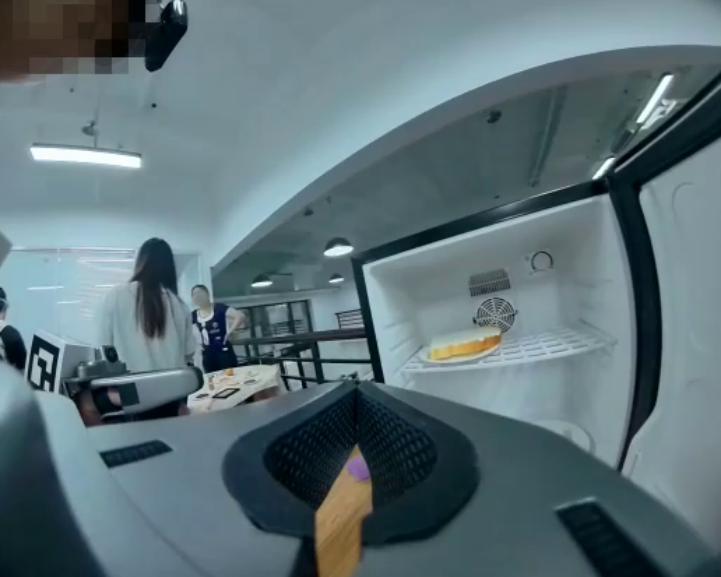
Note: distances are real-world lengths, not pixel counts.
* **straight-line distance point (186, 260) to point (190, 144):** 5.7 feet
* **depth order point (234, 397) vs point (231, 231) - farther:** point (231, 231)
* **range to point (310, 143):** 5.2 feet
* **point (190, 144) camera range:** 7.0 feet
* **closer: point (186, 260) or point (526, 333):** point (526, 333)
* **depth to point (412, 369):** 1.2 feet
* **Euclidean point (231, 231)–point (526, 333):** 10.2 feet
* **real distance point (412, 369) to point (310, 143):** 6.4 feet
